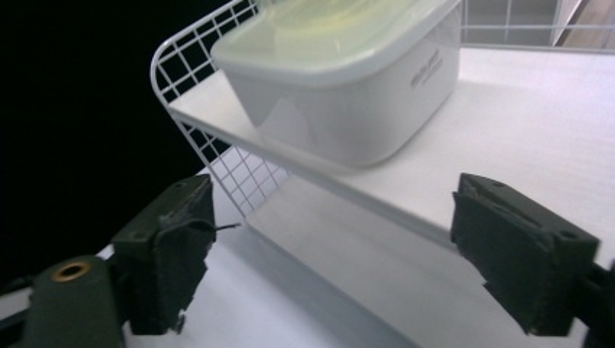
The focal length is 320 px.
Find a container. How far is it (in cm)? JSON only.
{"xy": [348, 94], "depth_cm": 13.7}
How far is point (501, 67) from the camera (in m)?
0.198
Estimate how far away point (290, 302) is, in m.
0.349
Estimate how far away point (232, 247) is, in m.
0.431
